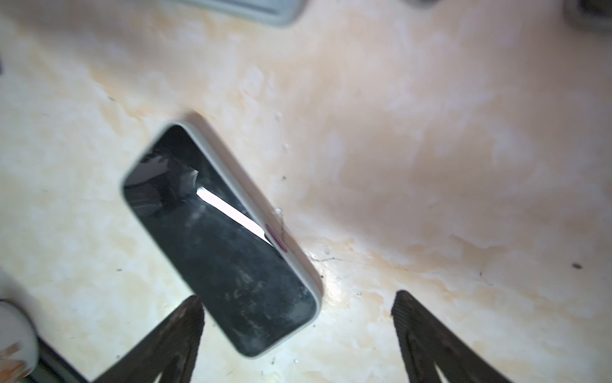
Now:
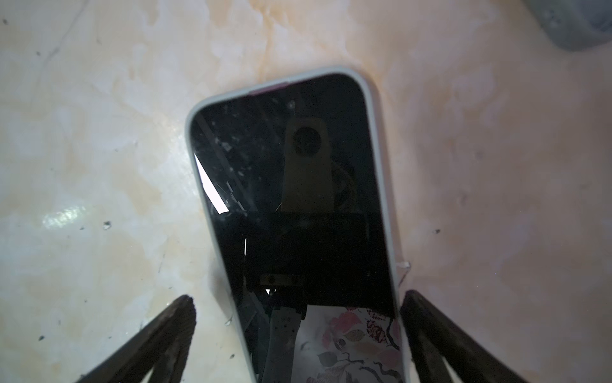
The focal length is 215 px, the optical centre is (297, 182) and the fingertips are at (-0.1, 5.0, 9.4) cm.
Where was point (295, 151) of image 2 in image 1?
[175, 175]
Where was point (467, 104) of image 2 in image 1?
[254, 94]
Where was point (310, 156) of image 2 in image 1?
[182, 175]
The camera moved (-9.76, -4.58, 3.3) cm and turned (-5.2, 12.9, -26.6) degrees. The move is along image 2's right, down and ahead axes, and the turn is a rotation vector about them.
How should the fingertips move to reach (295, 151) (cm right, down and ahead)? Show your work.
In image 1: (175, 175)
Lens distortion: small
Corrected for the turn = (175, 175) rotated by (5.2, -12.9, 26.6) degrees = (124, 76)
Disparity in x = 124 - 295 = -171 px
Pixels from centre = 124 - 297 = -173 px
Depth = (focal length * move right - pixels from centre * move ahead) / disparity = (215 * (-9.76) - (-173) * 3.3) / (-171) = (-2098.4 - (-570.9)) / (-171) = -1527.5 / (-171) = 8.9 cm
Right of the camera = (x - centre x) * depth / focal length = (295 - 297) * 8.9 / 215 = -0.1 cm
Down from the camera = (y - centre y) * depth / focal length = (151 - 182) * 8.9 / 215 = -1.3 cm
Offset = (right, down, depth) - fingertips = (-0.1, -1.3, 8.9) - (-0.1, 5.0, 9.4) = (0.0, -6.3, -0.5) cm
Between the fingers? no
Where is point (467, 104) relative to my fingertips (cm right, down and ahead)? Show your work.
In image 1: (254, 94)
Lens distortion: small
Corrected for the turn = (254, 94) rotated by (5.2, -12.9, 26.6) degrees = (254, 43)
Disparity in x = 254 - 467 = -213 px
Pixels from centre = 254 - 297 = -43 px
Depth = (focal length * move right - pixels from centre * move ahead) / disparity = (215 * (-9.76) - (-43) * 3.3) / (-213) = (-2098.4 - (-141.9)) / (-213) = -1956.5 / (-213) = 9.2 cm
Right of the camera: about 7.3 cm
Down from the camera: about -3.1 cm
Offset = (right, down, depth) - fingertips = (7.3, -3.1, 9.2) - (-0.1, 5.0, 9.4) = (7.4, -8.1, -0.2) cm
Between the fingers? no
